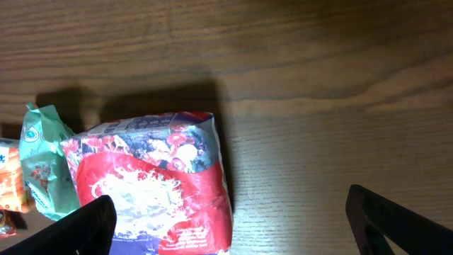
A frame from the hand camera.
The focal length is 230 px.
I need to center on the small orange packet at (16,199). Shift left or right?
Hmm, left.

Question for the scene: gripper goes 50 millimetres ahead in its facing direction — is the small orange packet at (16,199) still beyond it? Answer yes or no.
yes

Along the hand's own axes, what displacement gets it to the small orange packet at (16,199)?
The gripper should go 218 millimetres to the left, 97 millimetres down and 112 millimetres forward.

